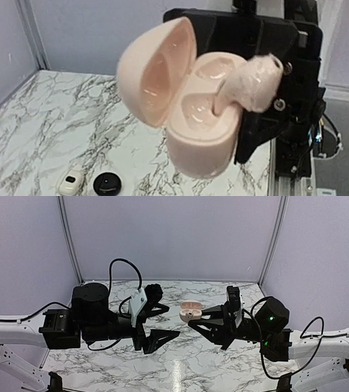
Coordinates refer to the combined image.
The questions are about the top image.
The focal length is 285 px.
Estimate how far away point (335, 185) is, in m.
0.416
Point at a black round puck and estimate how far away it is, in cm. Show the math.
Position in the image: (107, 184)
Edges: (93, 185), (121, 185)
Apparent span = 121 - 93 = 28 px
True span ≈ 4.9 cm
Distance = focal length * true span / apparent span = 285 * 4.9 / 28 = 49.9 cm
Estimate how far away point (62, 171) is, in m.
0.528
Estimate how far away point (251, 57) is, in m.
0.154
